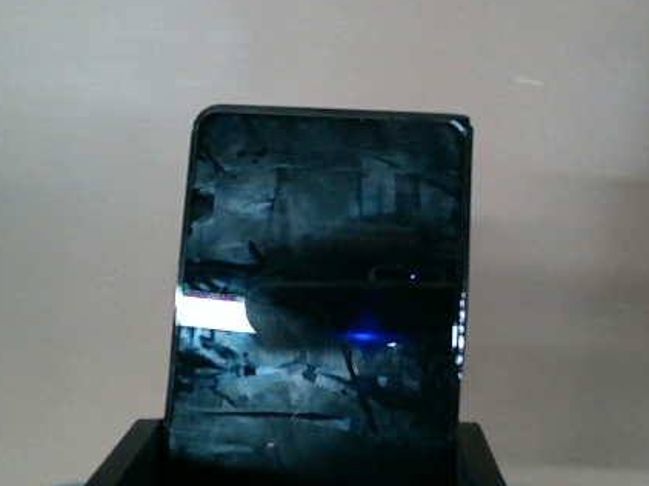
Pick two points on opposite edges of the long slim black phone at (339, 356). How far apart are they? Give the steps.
True size: about 6.7 cm
Edges: (173, 346), (460, 364)
Size in pixels = sqrt((460 - 173)^2 + (364 - 346)^2) = 288 px
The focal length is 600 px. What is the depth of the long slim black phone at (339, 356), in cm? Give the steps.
Depth = focal length * true size / size in pixels = 600 * 6.7 / 288 = 14.0 cm
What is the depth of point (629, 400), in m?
0.437
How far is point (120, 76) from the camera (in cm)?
37.9
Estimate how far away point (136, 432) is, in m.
0.143
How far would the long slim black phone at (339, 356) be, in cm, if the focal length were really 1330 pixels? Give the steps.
Depth = focal length * true size / size in pixels = 1330 * 6.7 / 288 = 30.9 cm
